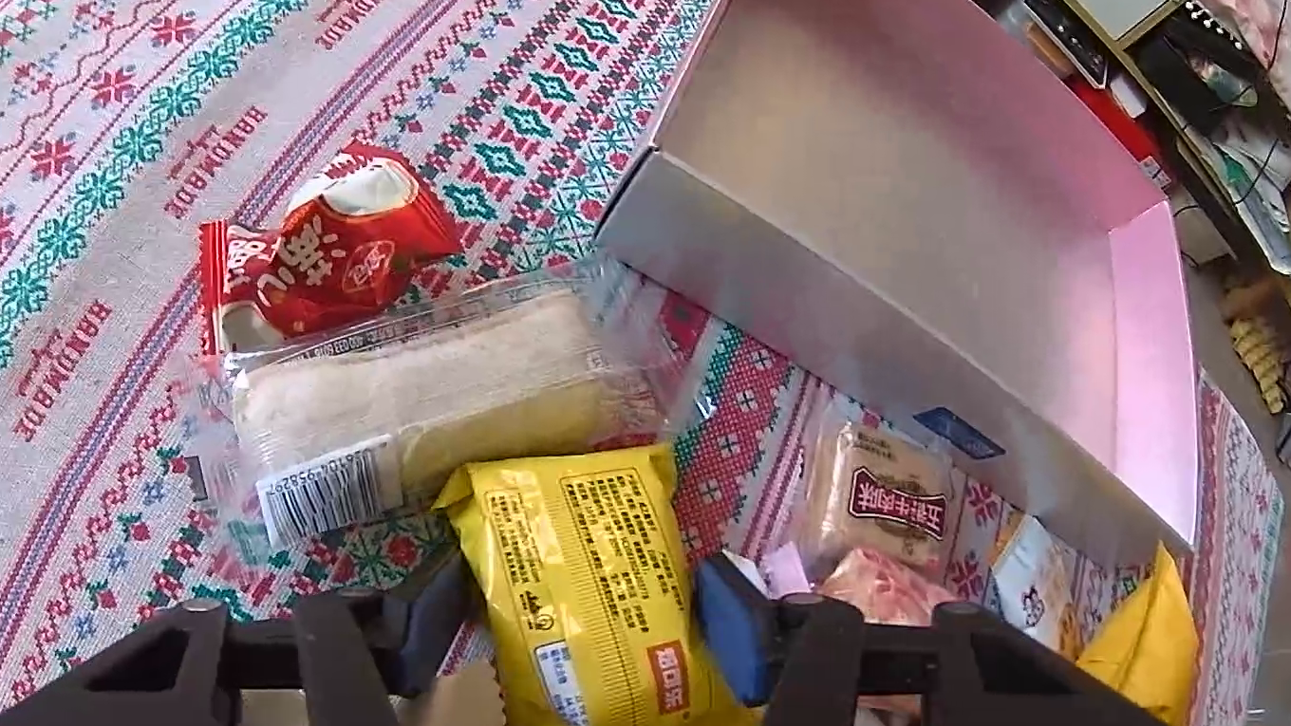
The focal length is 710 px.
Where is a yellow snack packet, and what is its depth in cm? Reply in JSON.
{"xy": [572, 546], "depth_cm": 14.1}
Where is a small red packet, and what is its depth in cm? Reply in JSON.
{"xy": [362, 224], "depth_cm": 14.3}
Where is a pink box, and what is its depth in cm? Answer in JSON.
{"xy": [857, 173], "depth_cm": 24.3}
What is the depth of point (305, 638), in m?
0.087
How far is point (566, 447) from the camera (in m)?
0.168
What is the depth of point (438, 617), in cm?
12.0
